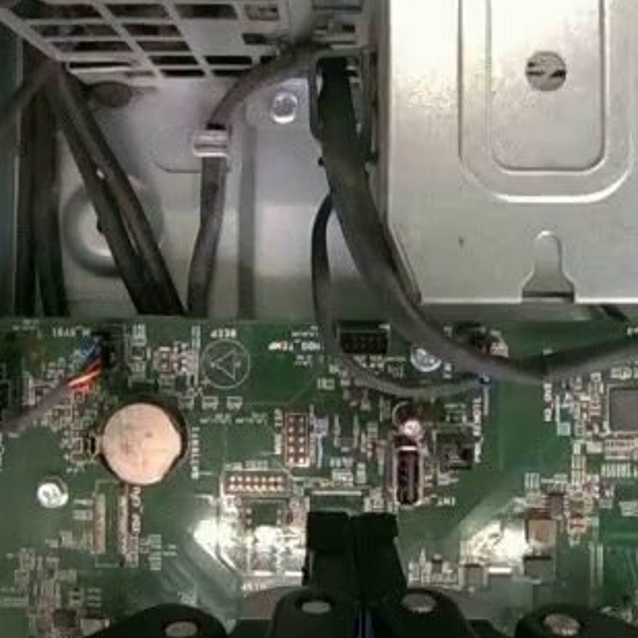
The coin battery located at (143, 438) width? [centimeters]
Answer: 2.0 cm
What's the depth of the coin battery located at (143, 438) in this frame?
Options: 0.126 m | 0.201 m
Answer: 0.201 m
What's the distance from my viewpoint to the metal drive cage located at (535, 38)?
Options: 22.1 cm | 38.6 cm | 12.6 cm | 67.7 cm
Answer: 12.6 cm
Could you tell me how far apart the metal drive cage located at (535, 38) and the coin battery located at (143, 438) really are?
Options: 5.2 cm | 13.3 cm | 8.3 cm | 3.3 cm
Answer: 13.3 cm
